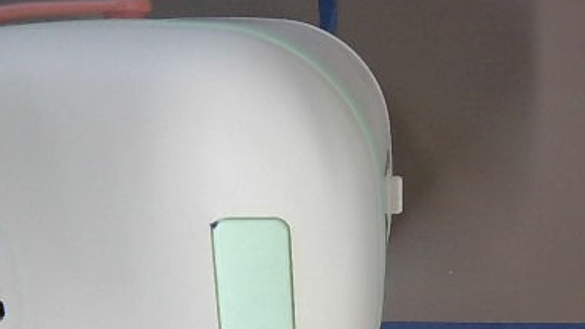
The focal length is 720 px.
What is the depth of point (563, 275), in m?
0.427
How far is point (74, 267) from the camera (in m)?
0.245
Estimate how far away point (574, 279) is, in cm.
42.6
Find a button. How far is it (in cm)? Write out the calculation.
Location: (251, 247)
Edge pixels: (216, 282), (290, 278)
Apparent span = sqrt((290 - 216)**2 + (282 - 278)**2) = 74 px
Actual span ~ 2.5 cm
Distance = focal length * actual span / apparent span = 720 * 2.5 / 74 = 24.3 cm
